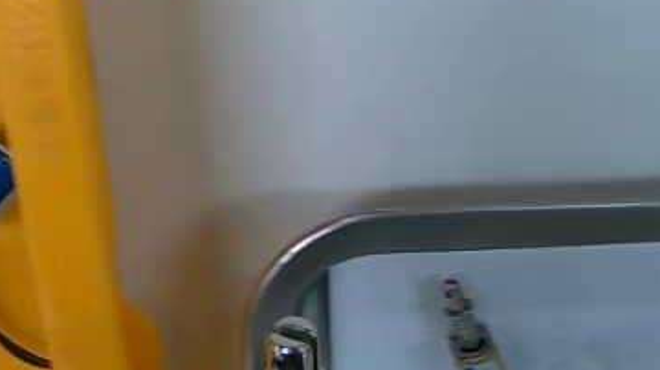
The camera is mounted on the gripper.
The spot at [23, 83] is 69mm above the table.
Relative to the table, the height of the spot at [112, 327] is 67mm.
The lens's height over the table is 207mm.
